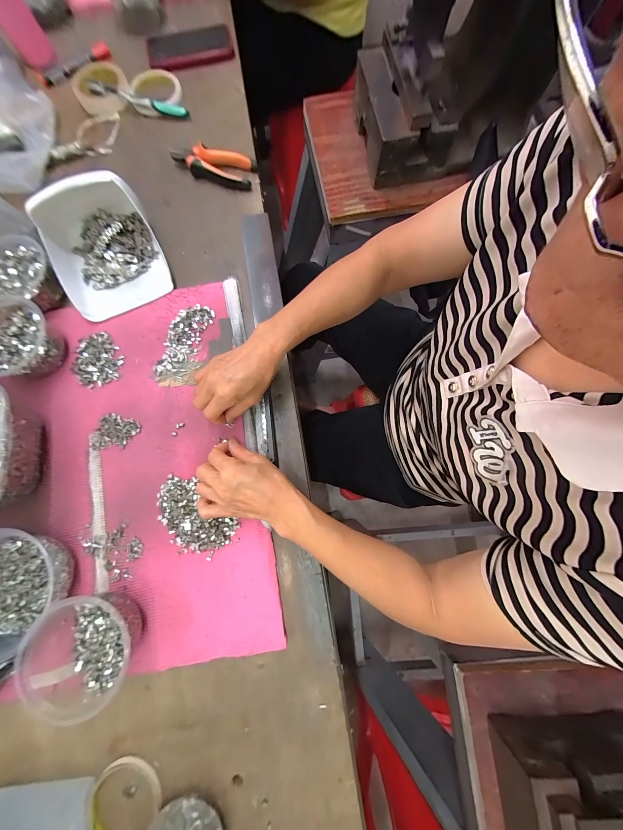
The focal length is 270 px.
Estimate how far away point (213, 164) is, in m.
0.464
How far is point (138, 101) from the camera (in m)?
0.495
